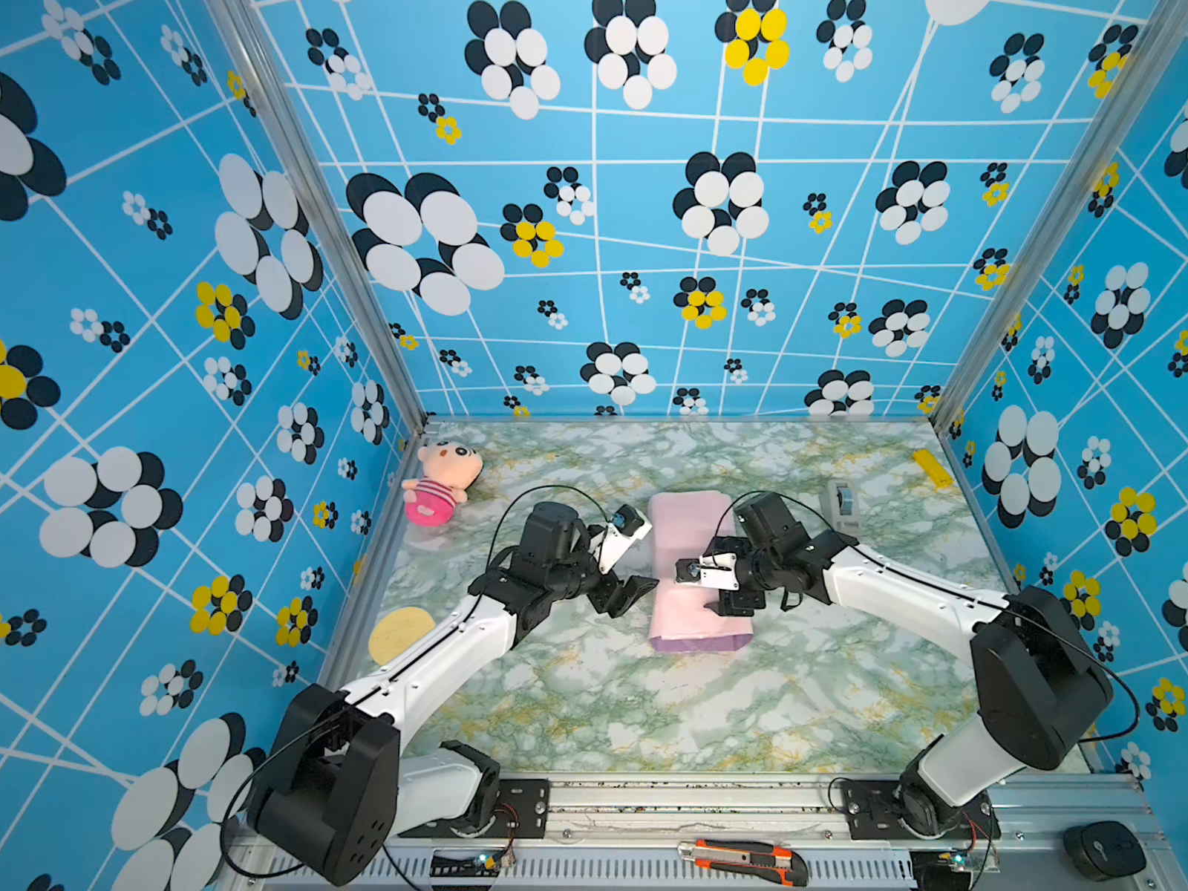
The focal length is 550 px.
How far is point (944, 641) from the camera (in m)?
0.516
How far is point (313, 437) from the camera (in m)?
0.904
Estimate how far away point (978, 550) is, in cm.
103.1
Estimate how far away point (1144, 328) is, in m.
0.765
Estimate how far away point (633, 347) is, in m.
1.131
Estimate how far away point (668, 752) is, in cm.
80.4
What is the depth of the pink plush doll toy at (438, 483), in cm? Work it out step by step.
Endpoints: (418, 525), (459, 441)
True span ~ 17.6 cm
Span in the image = sqrt((459 - 418)**2 + (525 - 441)**2) = 93 px
Depth = focal length * true span / span in the image = 550 * 17.6 / 93 = 104.1 cm
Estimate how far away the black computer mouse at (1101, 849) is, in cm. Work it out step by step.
Endpoints: (1067, 859), (1135, 839)
True span ~ 9.6 cm
Span in the image = sqrt((1135 - 1067)**2 + (859 - 839)**2) = 71 px
Depth = focal length * true span / span in the image = 550 * 9.6 / 71 = 74.4 cm
